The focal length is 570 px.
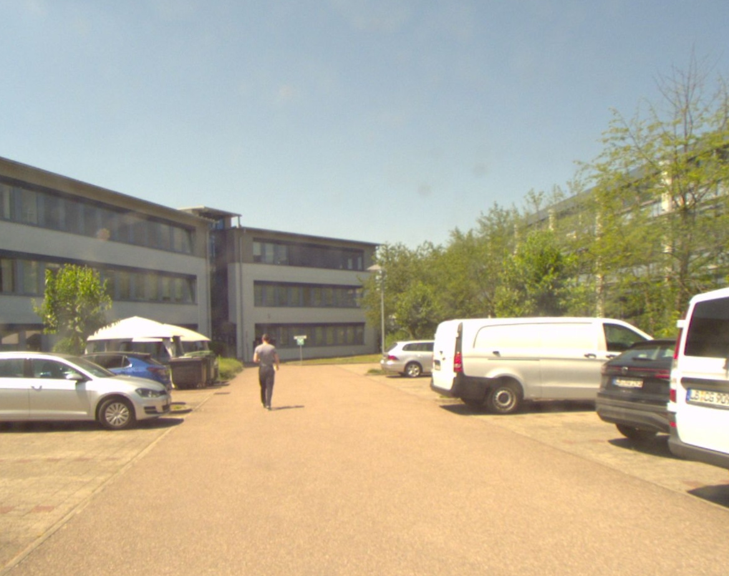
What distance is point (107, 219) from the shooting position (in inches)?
1168

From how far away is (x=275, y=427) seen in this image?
35.3 ft

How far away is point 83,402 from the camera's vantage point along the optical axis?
964 cm

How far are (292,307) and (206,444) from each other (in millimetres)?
35613

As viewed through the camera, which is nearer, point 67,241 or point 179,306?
point 67,241

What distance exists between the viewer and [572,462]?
747cm

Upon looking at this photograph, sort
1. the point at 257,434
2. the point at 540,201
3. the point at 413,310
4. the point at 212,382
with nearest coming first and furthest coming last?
the point at 257,434
the point at 212,382
the point at 413,310
the point at 540,201

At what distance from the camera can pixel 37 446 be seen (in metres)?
8.96

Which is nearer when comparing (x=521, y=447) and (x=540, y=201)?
(x=521, y=447)

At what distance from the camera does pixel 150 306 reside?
32046 millimetres

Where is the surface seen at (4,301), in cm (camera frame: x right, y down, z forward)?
(-1557, 53, 2290)

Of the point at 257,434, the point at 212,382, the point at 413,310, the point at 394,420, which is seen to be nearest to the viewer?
the point at 257,434

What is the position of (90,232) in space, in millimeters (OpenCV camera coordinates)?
(-14232, -2880, 28286)

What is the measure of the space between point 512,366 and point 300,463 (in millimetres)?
5274

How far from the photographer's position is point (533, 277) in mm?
13575

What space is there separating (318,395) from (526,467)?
10.2 metres

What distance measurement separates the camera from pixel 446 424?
10925 millimetres

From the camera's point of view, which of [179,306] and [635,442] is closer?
[635,442]

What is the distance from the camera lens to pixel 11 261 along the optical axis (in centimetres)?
2541

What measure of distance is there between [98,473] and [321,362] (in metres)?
30.7

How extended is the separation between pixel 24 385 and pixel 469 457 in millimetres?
7793

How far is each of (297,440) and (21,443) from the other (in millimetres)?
4977

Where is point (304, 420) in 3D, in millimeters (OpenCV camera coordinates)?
(-1316, 2776, 11611)
